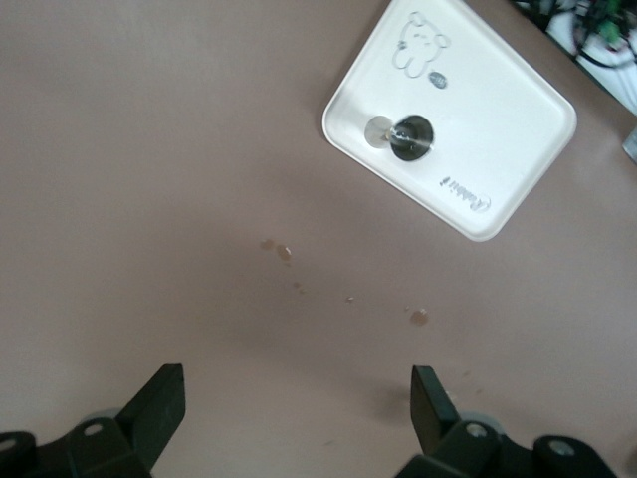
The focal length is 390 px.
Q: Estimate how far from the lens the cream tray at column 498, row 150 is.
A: 0.53 m
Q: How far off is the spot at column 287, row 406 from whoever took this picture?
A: 0.62 m
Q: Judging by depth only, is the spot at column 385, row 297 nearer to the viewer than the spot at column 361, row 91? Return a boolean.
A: false
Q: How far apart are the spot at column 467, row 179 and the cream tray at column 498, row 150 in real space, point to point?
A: 0.06 m
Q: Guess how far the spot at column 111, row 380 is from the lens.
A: 0.56 m
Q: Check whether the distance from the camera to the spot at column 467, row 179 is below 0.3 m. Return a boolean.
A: false
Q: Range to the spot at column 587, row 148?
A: 0.55 m
